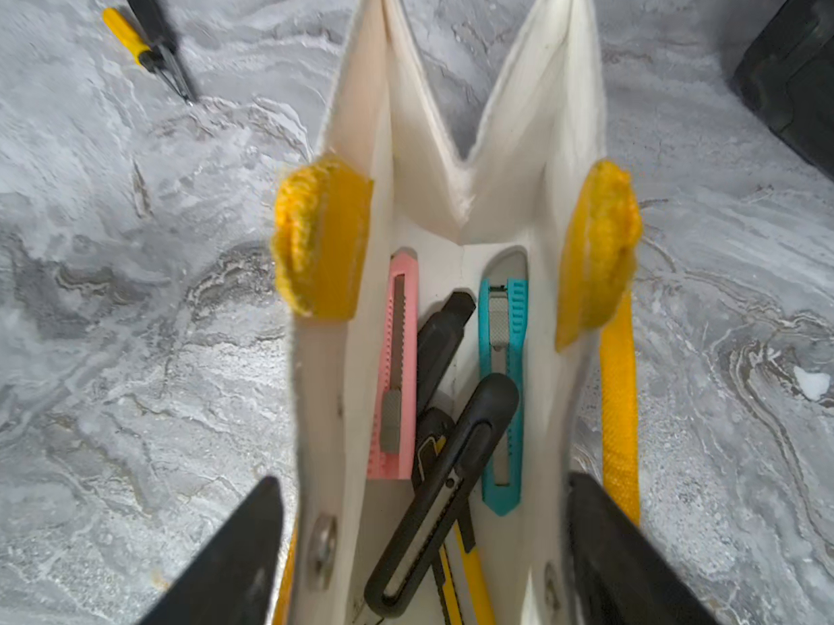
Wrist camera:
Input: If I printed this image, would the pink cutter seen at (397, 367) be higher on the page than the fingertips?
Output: yes
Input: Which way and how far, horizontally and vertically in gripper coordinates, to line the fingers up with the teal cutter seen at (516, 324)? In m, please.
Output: right by 0.056 m, down by 0.094 m
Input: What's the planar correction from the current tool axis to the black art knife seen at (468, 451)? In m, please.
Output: right by 0.021 m, down by 0.137 m
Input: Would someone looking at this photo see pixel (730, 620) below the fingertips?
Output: yes
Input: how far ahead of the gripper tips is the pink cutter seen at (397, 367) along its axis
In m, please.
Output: around 0.161 m
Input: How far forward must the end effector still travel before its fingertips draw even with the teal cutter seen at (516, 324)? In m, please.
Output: around 0.190 m
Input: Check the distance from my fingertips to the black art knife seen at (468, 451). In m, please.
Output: around 0.190 m
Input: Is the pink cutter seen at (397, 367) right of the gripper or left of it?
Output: left
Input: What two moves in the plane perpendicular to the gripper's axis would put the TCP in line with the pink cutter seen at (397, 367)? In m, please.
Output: left by 0.023 m, down by 0.103 m
